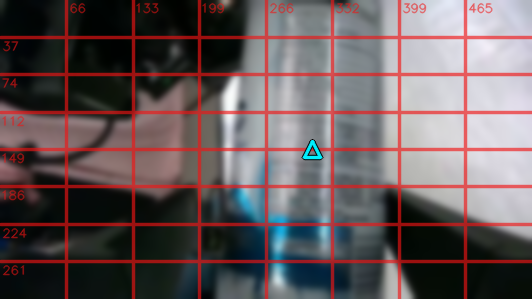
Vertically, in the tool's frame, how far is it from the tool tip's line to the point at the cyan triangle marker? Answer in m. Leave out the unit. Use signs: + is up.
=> +0.028
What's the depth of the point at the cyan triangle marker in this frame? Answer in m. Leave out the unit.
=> 0.078
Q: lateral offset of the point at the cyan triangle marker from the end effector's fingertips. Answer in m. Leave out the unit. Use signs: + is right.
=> +0.004
